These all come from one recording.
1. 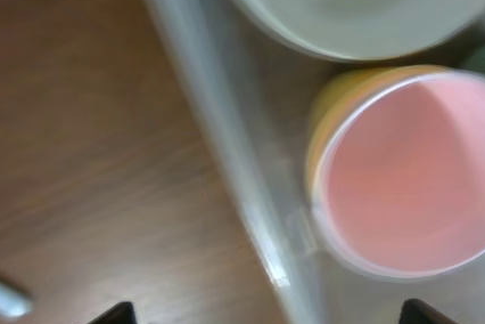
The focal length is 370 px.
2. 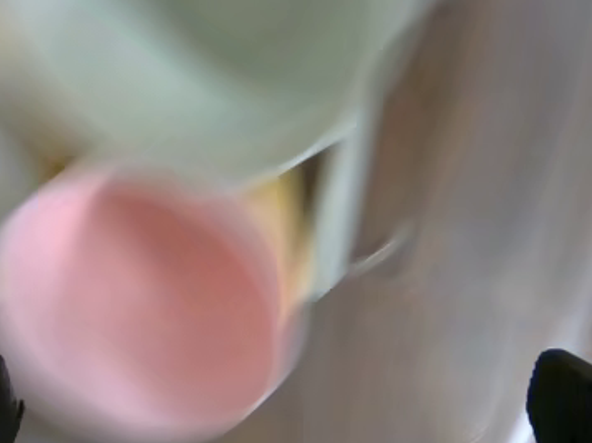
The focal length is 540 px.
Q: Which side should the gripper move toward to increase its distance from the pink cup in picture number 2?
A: right
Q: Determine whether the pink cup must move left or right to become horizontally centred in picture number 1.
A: left
